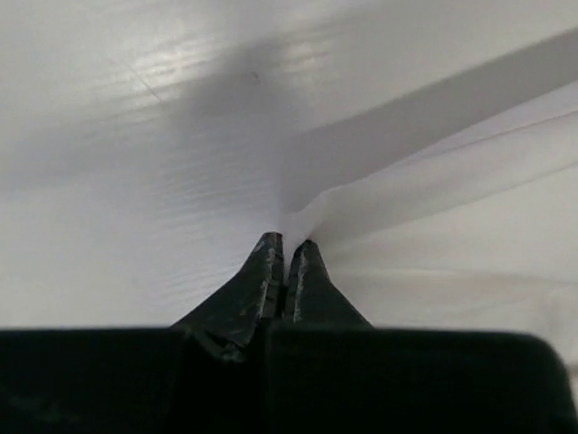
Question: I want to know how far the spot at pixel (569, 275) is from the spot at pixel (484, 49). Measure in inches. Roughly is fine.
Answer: 5 in.

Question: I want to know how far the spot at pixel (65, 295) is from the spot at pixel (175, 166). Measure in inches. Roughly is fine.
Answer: 3 in.

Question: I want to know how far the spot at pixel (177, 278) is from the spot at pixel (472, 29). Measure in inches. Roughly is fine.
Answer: 7 in.

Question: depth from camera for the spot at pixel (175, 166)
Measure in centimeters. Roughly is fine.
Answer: 21 cm.

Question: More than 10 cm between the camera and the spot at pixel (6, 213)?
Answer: Yes.

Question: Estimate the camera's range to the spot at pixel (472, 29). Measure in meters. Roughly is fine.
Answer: 0.20 m.

